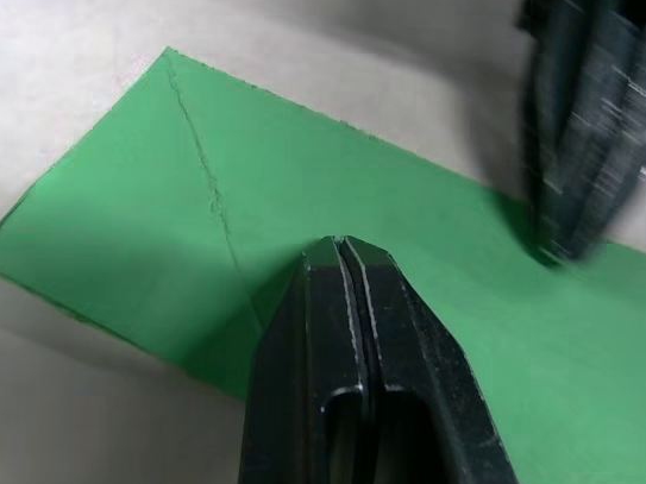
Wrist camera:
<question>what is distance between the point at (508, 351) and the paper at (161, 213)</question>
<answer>7.8 centimeters</answer>
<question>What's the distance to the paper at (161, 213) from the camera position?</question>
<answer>9.9 centimeters</answer>
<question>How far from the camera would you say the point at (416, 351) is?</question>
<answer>6.5 centimeters</answer>
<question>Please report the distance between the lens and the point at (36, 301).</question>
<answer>8.9 centimeters</answer>
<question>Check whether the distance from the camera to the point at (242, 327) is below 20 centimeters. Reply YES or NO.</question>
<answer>YES</answer>
